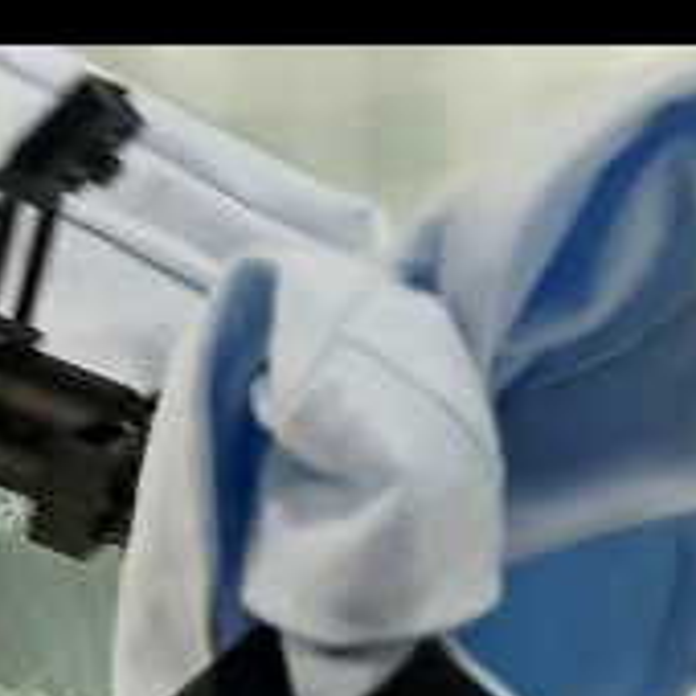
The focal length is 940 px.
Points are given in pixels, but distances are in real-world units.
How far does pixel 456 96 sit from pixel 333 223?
3.13 inches

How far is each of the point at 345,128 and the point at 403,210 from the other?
0.160ft

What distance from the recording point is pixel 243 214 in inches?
18.55

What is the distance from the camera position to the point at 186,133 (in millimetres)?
484

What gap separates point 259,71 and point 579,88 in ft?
0.505

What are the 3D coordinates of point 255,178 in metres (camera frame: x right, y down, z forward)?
(-0.045, -0.083, 0.471)

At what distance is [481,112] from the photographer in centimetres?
43.0

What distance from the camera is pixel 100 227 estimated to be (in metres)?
0.495

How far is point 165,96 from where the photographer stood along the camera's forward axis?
491mm

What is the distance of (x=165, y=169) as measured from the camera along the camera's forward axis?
1.596ft

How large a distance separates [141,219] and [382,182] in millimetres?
131

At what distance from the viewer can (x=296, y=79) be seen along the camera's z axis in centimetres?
46.4

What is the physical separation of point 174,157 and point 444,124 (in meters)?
0.140

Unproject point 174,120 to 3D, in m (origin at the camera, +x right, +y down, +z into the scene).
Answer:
(-0.088, -0.115, 0.487)

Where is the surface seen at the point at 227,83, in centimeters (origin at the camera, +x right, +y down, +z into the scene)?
(-6.0, -13.0, 47.8)

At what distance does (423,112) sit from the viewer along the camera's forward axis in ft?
1.445

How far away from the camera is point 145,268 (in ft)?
1.591
